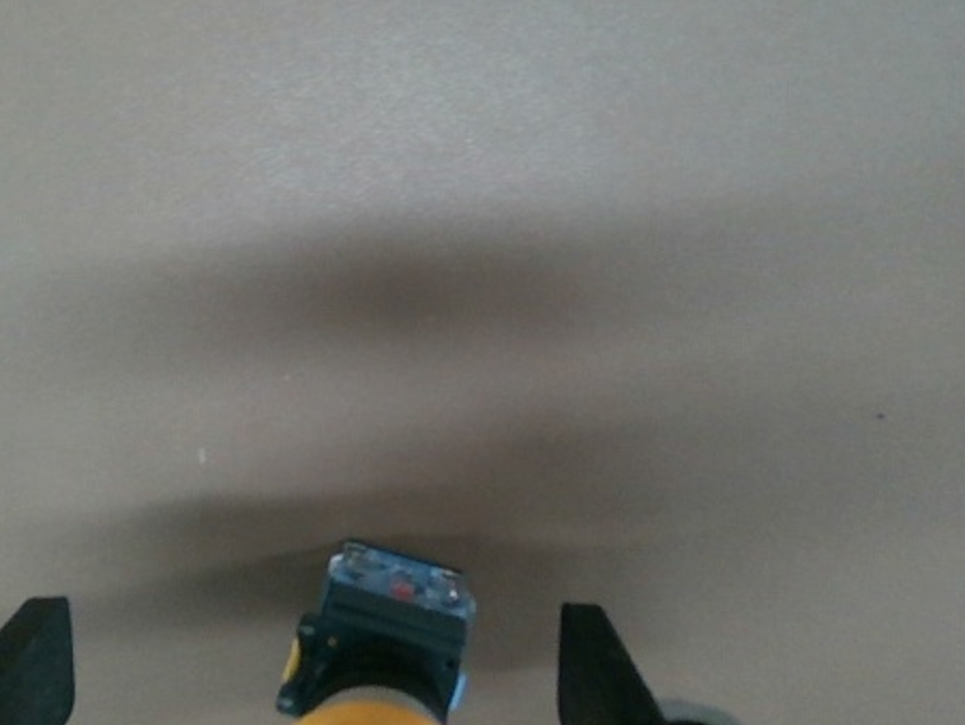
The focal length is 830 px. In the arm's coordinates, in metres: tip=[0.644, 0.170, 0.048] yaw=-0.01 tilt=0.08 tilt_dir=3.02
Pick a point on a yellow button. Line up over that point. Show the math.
Yellow button: pixel (374, 717)
Where the gripper would land: (339, 570)
Error right in the image ≈ 0.011 m
Error up in the image ≈ -0.007 m
Image right, in the arm's axes = (cos(yaw), sin(yaw)) = (cos(-0.01), sin(-0.01)) = (1.000, -0.010)
Image up, in the arm's axes = (-sin(yaw), cos(yaw)) = (0.010, 1.000)
Move = error right · image right + error up · image up = 0.011 · (1.000, -0.010) + (-0.007) · (0.010, 1.000) = (0.011, -0.007) m
Goal = tip + move = (0.644, 0.170) + (0.011, -0.007) = (0.655, 0.163) m
Distance to move = √(0.011² + (-0.007)²) = 0.013 m
Lined up already (within 0.02 m)? 0.013 < 0.02, so yes
